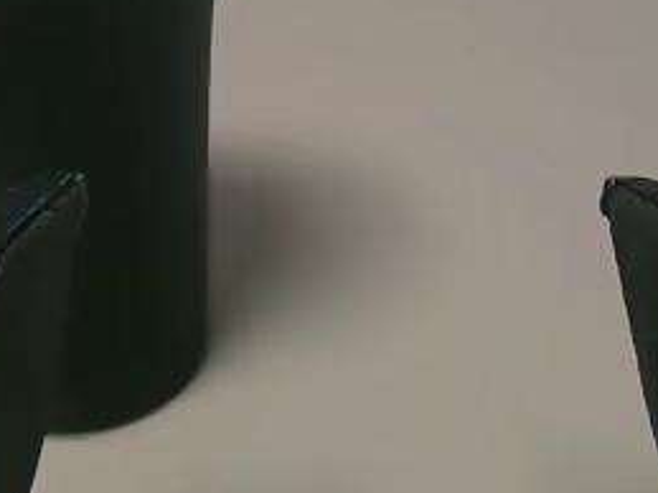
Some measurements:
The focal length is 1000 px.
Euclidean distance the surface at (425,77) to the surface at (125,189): 0.183 m
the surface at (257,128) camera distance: 0.315 m
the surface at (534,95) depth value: 0.335 m
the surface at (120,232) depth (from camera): 0.187 m
